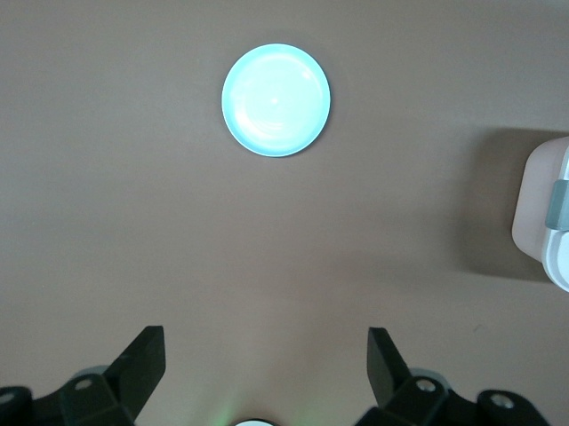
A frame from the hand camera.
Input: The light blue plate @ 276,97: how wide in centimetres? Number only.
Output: 18.4
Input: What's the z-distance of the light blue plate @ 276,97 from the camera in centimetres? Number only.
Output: 59.2
